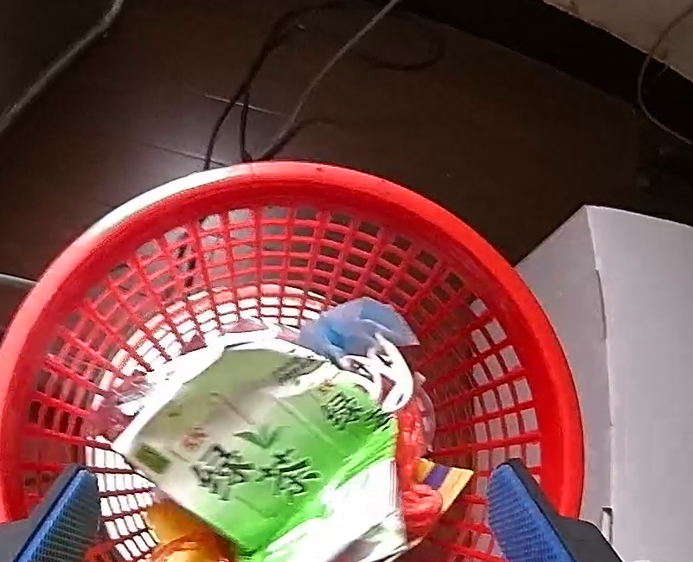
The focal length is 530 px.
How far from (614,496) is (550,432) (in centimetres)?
21.8

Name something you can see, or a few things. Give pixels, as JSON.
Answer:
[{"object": "red mesh basket", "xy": [467, 290]}]

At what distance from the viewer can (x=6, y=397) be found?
155 millimetres

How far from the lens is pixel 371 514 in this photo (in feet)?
0.51

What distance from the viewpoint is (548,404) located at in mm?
189

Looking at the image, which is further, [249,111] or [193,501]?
[249,111]

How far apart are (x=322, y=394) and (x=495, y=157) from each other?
69.7 centimetres

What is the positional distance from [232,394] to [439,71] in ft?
2.55

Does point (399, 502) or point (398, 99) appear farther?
point (398, 99)

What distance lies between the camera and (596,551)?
76 mm

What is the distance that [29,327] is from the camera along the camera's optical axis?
6.47 inches

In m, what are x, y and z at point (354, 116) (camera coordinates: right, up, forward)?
(0.015, 0.246, 0.768)

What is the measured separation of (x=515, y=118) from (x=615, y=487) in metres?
0.65

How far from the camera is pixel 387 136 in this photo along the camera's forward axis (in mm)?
769

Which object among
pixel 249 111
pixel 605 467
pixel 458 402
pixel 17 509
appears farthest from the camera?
pixel 249 111

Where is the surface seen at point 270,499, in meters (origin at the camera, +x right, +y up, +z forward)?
(-0.028, -0.082, 0.186)

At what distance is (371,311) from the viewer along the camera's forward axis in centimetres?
22.2

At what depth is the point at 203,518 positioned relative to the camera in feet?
0.60
